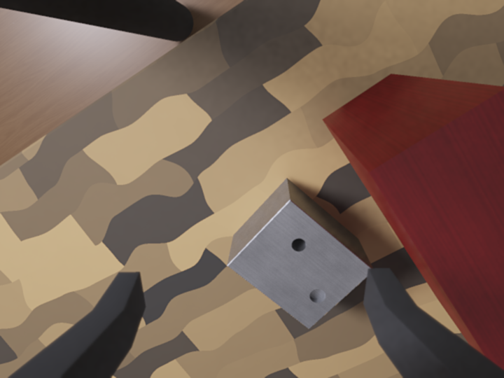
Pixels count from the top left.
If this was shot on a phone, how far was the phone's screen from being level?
Around 18°.

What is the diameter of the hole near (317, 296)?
Around 1.3 cm.

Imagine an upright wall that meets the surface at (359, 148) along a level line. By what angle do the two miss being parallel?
Around 0°.

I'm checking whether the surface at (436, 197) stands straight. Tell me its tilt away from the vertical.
Around 90°.

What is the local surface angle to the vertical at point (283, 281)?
Around 90°.

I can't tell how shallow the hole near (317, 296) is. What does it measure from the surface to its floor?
Around 0.6 cm.

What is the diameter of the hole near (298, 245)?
Around 1.1 cm.

